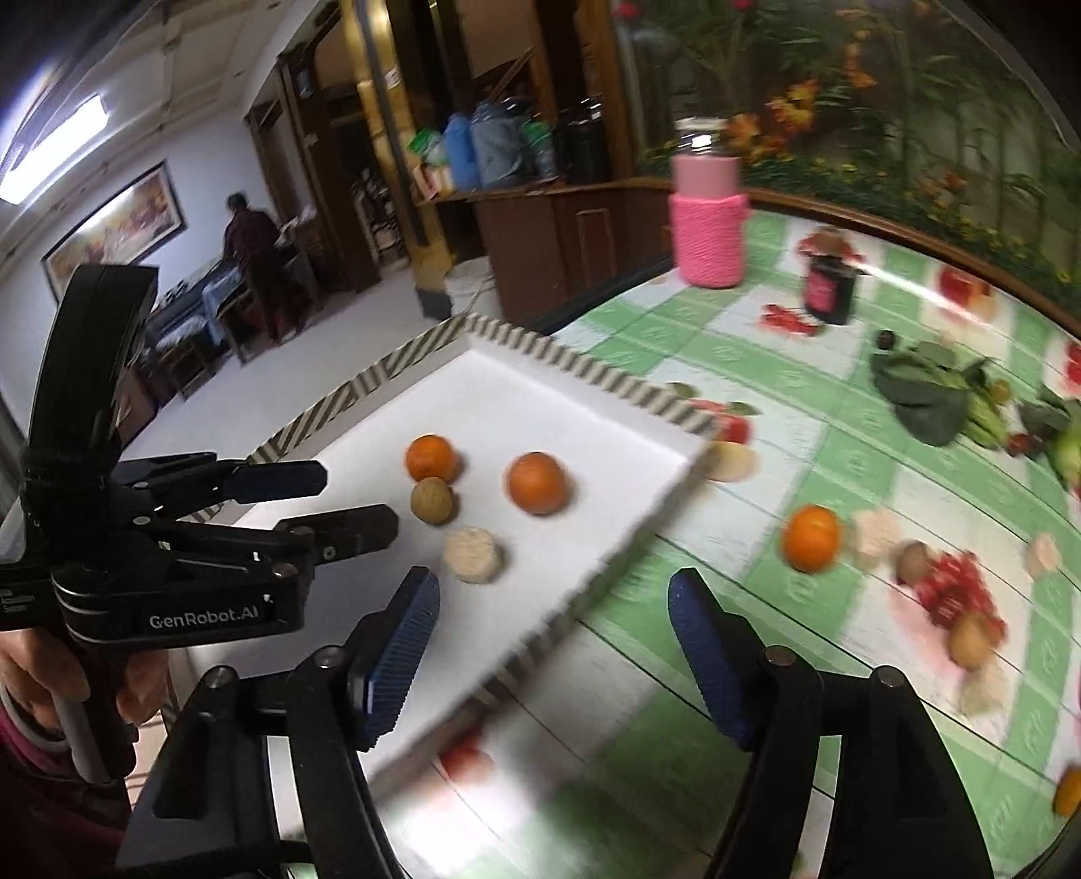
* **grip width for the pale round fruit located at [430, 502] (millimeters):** 25
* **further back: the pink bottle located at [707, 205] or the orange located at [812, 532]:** pink bottle
